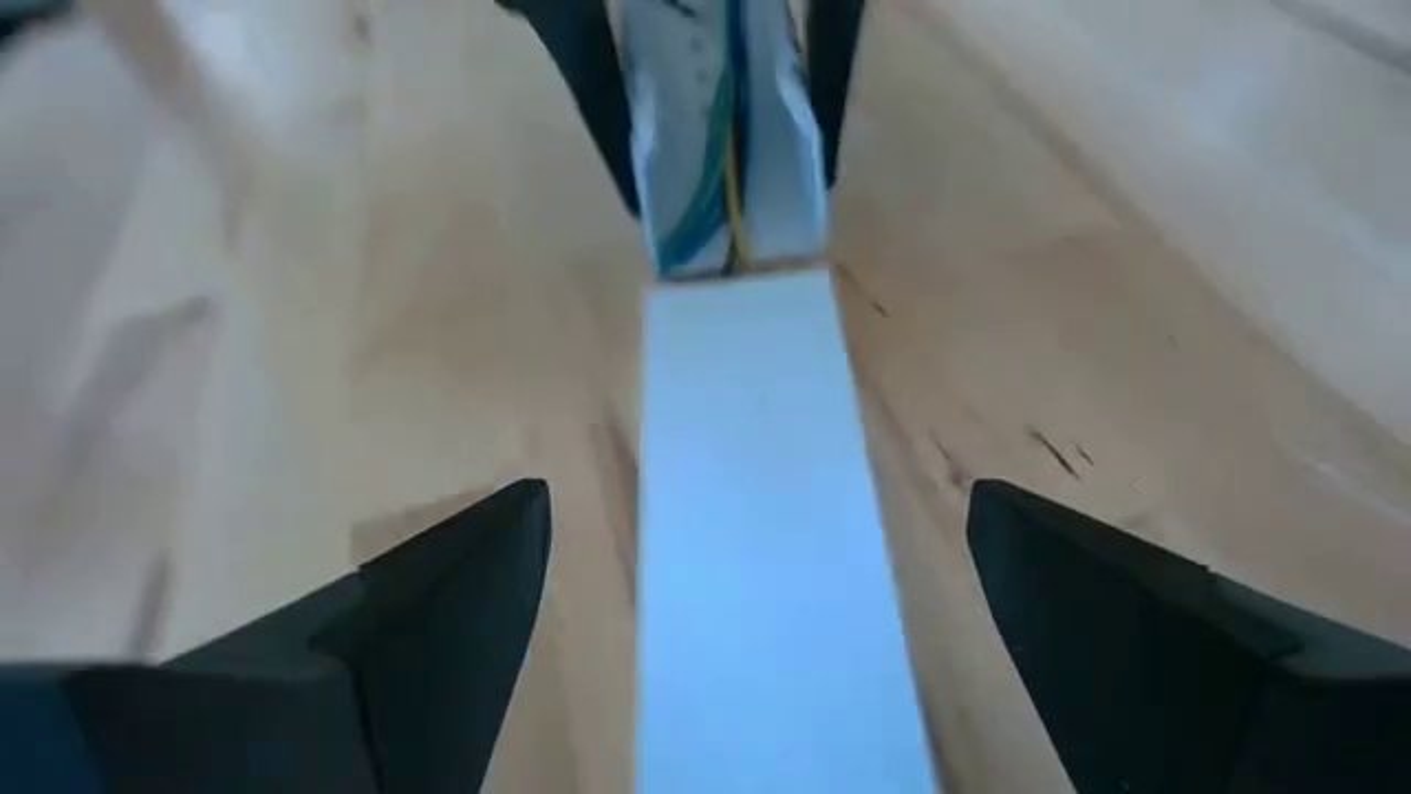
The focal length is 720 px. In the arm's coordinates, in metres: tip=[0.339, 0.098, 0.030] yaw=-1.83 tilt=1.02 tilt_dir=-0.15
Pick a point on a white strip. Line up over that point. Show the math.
White strip: pixel (777, 691)
Going straight down, the gripper lands at: (785, 610)
Offset right in the image ≈ -0.003 m
Offset up in the image ≈ -0.015 m
Image right, in the arm's axes = (cos(yaw), sin(yaw)) = (cos(-1.83), sin(-1.83)) = (-0.256, -0.967)
Image up, in the arm's axes = (-sin(yaw), cos(yaw)) = (0.967, -0.256)
Move = offset right × image right + offset up × image up = -0.003 × (-0.256, -0.967) + (-0.015) × (0.967, -0.256) = (-0.014, 0.007) m
New position = tip + move = (0.339, 0.098) + (-0.014, 0.007) = (0.325, 0.105) m
Distance to move = √((-0.014)² + 0.007²) = 0.016 m
Lined up already (within 0.02 m)? 0.016 < 0.02, so yes
